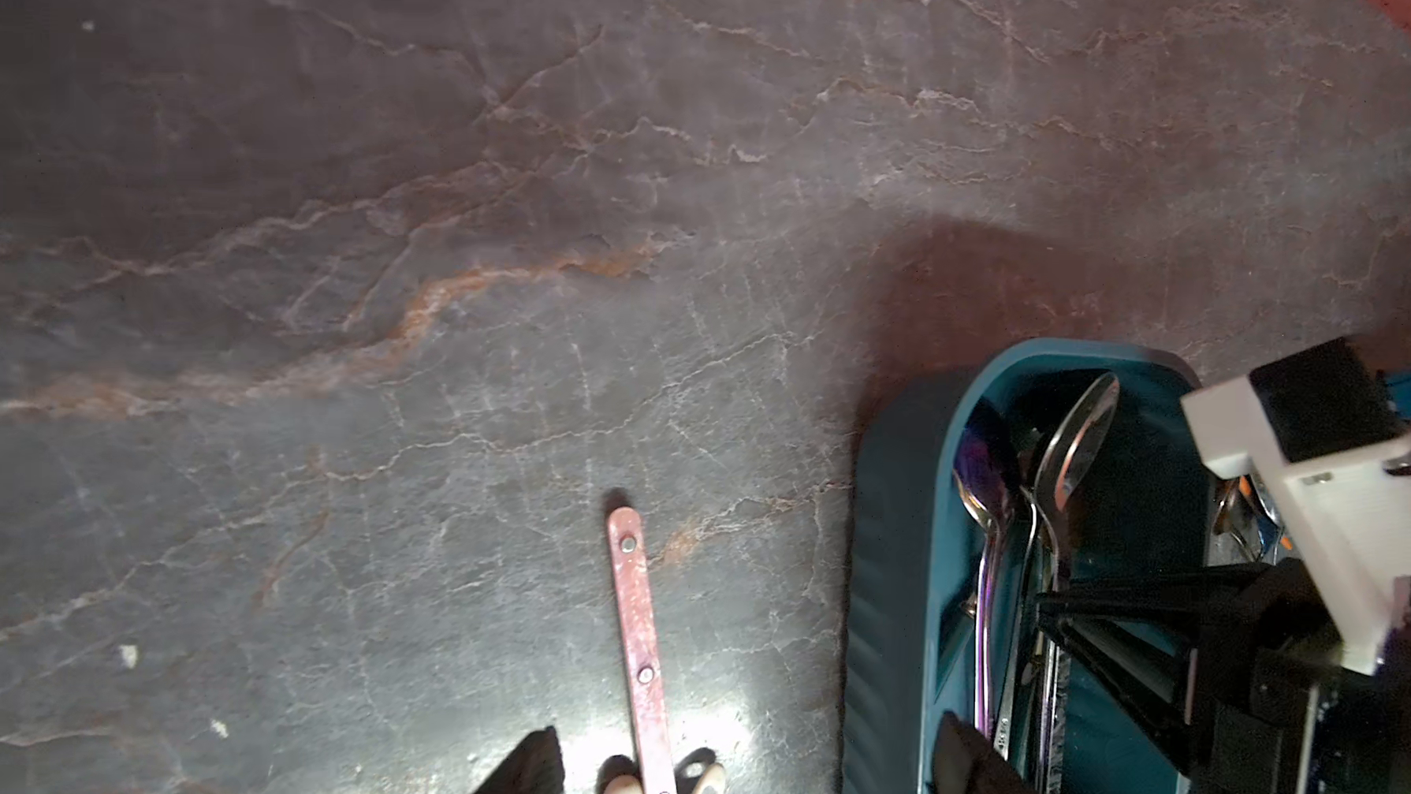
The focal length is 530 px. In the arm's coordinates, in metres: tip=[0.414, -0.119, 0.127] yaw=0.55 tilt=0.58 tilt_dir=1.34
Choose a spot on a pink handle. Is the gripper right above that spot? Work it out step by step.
Pink handle: pixel (642, 637)
Spot straight below the gripper: (628, 583)
Offset right in the picture ~ 0.005 m
Offset up in the picture ~ -0.019 m
Picture right, in the arm's axes = (cos(yaw), sin(yaw)) = (cos(0.55), sin(0.55)) = (0.853, 0.523)
Picture up, in the arm's axes = (-sin(yaw), cos(yaw)) = (-0.523, 0.853)
Move = offset right * picture right + offset up * picture up = 0.005 * (0.853, 0.523) + (-0.019) * (-0.523, 0.853) = (0.014, -0.014) m
Target = tip + move = (0.414, -0.119) + (0.014, -0.014) = (0.428, -0.133) m
Distance to move = sqrt(0.014**2 + (-0.014)**2) = 0.01980 m
Lined up (within 0.02 m)? 0.01980 < 0.02, so yes
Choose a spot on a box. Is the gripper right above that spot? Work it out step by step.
Box: pixel (892, 598)
Spot straight below the gripper: (628, 583)
Offset right in the picture ~ 0.089 m
Offset up in the picture ~ -0.006 m
Picture right, in the arm's axes = (cos(yaw), sin(yaw)) = (cos(0.55), sin(0.55)) = (0.853, 0.523)
Picture up, in the arm's axes = (-sin(yaw), cos(yaw)) = (-0.523, 0.853)
Move = offset right * picture right + offset up * picture up = 0.089 * (0.853, 0.523) + (-0.006) * (-0.523, 0.853) = (0.079, 0.041) m
Target = tip + move = (0.414, -0.119) + (0.079, 0.041) = (0.493, -0.078) m
Distance to move = sqrt(0.079**2 + 0.041**2) = 0.089 m
Lined up (within 0.02 m)? 0.089 >= 0.02, so no
